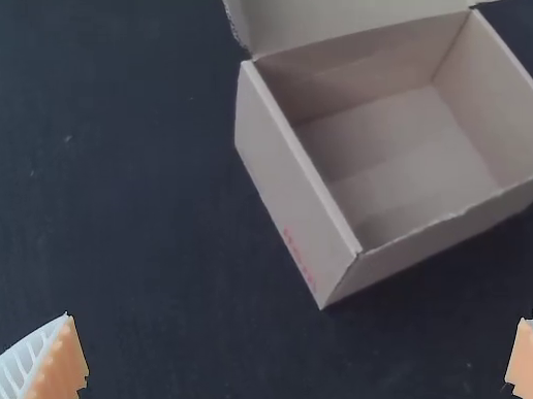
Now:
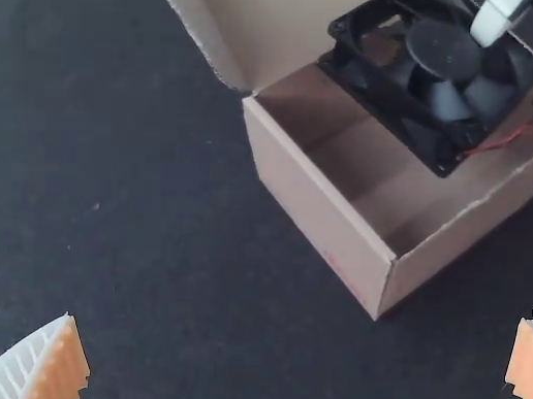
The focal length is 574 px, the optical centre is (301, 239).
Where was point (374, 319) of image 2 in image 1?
[320, 307]
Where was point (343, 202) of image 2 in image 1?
[320, 185]
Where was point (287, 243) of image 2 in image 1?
[249, 215]
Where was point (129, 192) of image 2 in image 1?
[103, 130]
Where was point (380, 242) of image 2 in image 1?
[349, 232]
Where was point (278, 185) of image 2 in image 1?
[254, 154]
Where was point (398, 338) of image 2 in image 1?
[340, 332]
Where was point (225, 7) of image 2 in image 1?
out of view
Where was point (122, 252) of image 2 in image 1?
[83, 188]
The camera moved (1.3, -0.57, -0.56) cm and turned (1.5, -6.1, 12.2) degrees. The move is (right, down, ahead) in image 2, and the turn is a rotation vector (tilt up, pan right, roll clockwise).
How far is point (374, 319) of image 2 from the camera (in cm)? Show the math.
In image 1: (320, 307)
Lens distortion: small
Without the rotation = (320, 307) rotated by (-1.5, 6.1, -12.2) degrees = (397, 311)
Disparity in x = 397 - 374 = 23 px
Pixels from centre = 397 - 301 = 96 px
Depth = (focal length · move right - pixels from centre · move ahead) / disparity = (574 · 1.3 - 96 · (-0.56)) / 23 = (746.2 - (-53.76)) / 23 = 799.96 / 23 = 34.8 cm
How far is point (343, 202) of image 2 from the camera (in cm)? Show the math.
In image 1: (320, 185)
Lens distortion: small
Without the rotation = (320, 185) rotated by (-1.5, 6.1, -12.2) degrees = (371, 190)
Disparity in x = 371 - 343 = 28 px
Pixels from centre = 371 - 301 = 70 px
Depth = (focal length · move right - pixels from centre · move ahead) / disparity = (574 · 1.3 - 70 · (-0.56)) / 28 = (746.2 - (-39.2)) / 28 = 785.4 / 28 = 28.1 cm
